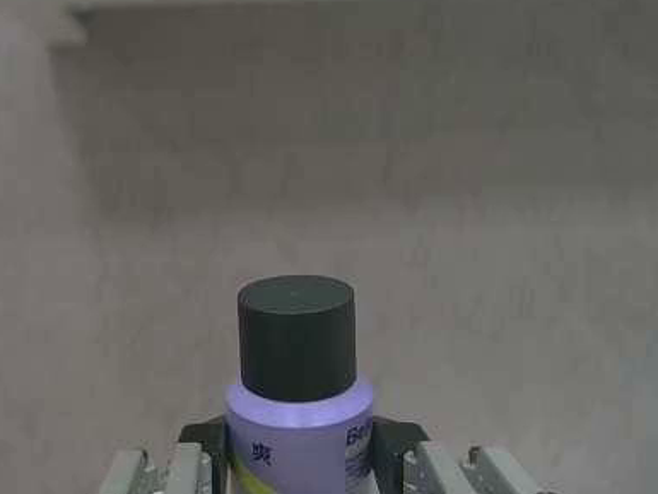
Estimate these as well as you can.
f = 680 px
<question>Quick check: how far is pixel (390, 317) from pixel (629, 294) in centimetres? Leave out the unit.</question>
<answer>18.1</answer>
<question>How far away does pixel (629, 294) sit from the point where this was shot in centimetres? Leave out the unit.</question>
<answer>52.3</answer>
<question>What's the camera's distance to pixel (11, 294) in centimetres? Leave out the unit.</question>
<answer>46.7</answer>
